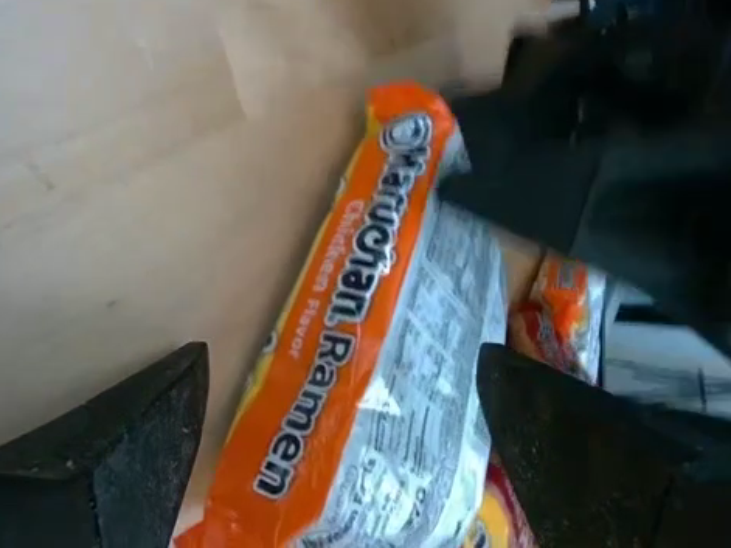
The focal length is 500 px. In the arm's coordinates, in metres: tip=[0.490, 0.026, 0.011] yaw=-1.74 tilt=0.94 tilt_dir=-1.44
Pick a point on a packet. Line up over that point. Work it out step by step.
Packet: at (368, 331)
Spot straight below the gripper: (315, 356)
Gap right in the picture ≈ 0.011 m
Gap up in the picture ≈ 0.005 m
Picture right, in the arm's axes = (cos(yaw), sin(yaw)) = (cos(-1.74), sin(-1.74)) = (-0.168, -0.986)
Picture up, in the arm's axes = (-sin(yaw), cos(yaw)) = (0.986, -0.168)
Move = gap right × picture right + gap up × picture up = 0.011 × (-0.168, -0.986) + 0.005 × (0.986, -0.168) = (0.003, -0.012) m
Target = tip + move = (0.490, 0.026) + (0.003, -0.012) = (0.493, 0.014) m
Length of the move = √(0.003² + (-0.012)²) = 0.012 m
Already lined up (within 0.02 m)? 0.012 < 0.02, so yes
